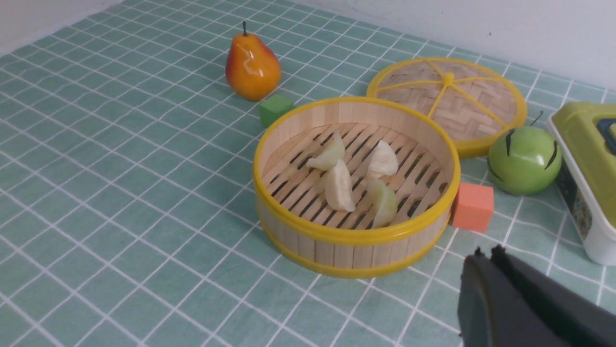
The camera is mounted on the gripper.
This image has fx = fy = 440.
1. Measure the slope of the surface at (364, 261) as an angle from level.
Around 89°
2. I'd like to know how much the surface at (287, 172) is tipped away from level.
Around 4°
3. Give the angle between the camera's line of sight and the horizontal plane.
Around 44°
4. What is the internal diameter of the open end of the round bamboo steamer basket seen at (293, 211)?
Around 211 millimeters
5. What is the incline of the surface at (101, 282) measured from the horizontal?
Around 0°
